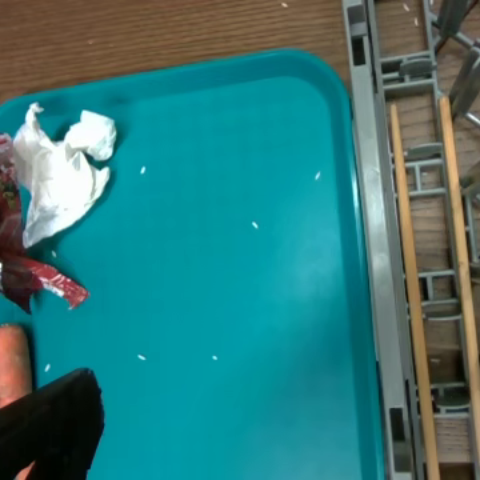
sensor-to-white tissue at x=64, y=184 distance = 12.3 inches.
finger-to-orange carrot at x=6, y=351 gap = 12.7 inches.
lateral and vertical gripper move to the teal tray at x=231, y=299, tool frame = Left 2.2 inches, then down 3.9 inches.
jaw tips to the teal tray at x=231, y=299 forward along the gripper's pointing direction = 7.7 inches.
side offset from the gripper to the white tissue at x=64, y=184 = Left 7.0 inches.
